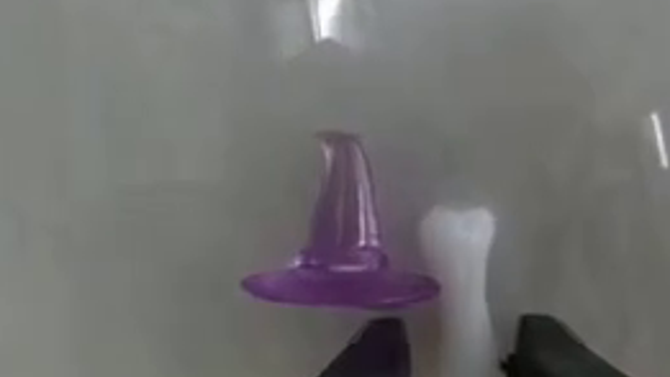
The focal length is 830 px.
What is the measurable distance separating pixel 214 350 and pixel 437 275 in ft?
0.10

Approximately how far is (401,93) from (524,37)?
0.02 m

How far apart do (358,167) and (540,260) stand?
2.6 centimetres

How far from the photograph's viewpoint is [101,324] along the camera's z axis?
11.3 cm

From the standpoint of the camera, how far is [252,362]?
4.33 inches

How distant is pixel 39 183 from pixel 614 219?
0.07m

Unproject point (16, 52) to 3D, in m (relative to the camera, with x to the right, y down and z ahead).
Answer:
(-0.040, -0.017, 0.111)

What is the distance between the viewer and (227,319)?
0.362 feet

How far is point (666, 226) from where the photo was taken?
0.331 ft

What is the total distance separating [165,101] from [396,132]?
30 mm

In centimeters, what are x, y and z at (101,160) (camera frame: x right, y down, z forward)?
(-3.0, -0.3, 11.1)

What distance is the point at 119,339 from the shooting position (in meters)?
0.11

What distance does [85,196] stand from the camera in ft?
0.37

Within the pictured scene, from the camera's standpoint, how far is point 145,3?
0.11m

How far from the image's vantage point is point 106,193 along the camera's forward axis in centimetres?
11.1

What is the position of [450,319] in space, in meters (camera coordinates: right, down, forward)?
(0.014, 0.016, 0.102)

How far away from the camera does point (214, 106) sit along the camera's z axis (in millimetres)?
108
